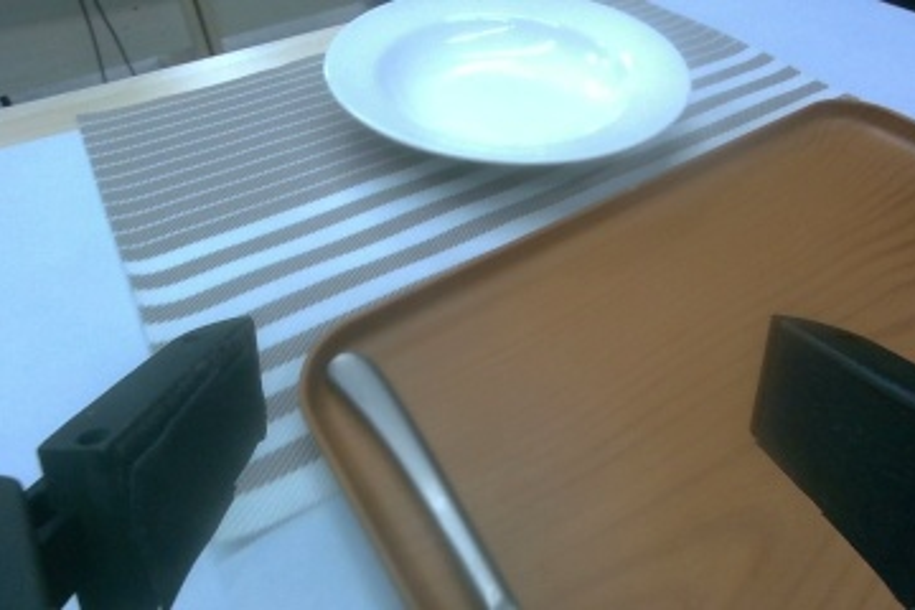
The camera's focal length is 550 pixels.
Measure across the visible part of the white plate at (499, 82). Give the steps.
Physical size: about 20.2 cm
Opposite edges: (329, 82), (687, 82)
Size in the image = 687 - 329 = 358 px
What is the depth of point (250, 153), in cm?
31.5
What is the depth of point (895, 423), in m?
0.067
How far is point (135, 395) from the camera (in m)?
0.068
